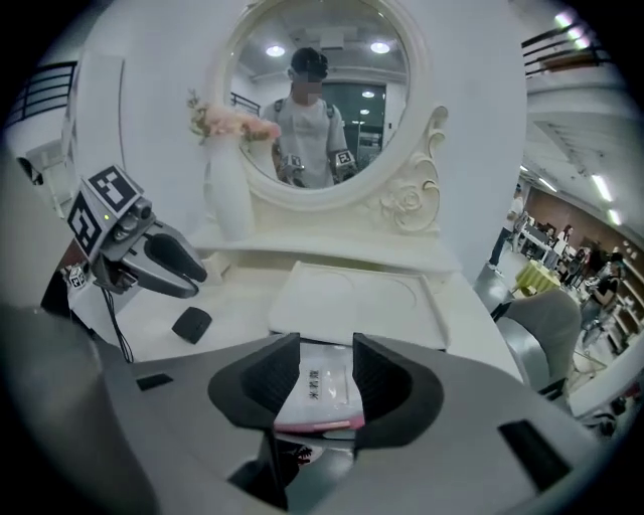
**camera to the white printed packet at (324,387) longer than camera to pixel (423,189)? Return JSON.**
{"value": false}

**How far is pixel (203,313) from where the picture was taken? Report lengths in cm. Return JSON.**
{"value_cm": 25}

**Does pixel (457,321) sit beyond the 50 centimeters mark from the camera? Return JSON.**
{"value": false}

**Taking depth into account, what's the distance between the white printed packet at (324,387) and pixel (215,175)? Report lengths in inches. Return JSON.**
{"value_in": 17}

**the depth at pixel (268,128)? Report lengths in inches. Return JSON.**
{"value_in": 13}

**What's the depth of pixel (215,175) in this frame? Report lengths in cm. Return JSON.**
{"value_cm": 27}

